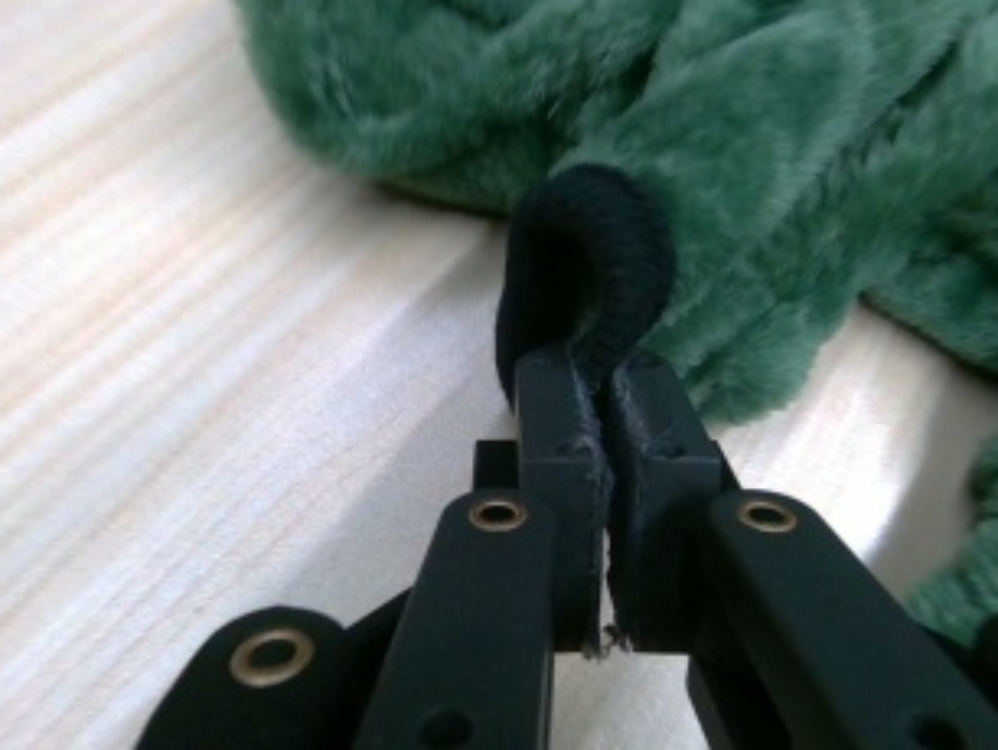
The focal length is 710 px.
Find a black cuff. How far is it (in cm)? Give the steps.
Location: (585, 262)
Edge pixels: (585, 164), (585, 386)
Size in the image = 386 - 164 = 222 px
Real size ≈ 2.8 cm
Depth = focal length · real size / size in the image = 710 · 2.8 / 222 = 9.0 cm
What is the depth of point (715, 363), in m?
0.111
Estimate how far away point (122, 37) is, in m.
0.158
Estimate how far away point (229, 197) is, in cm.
14.1
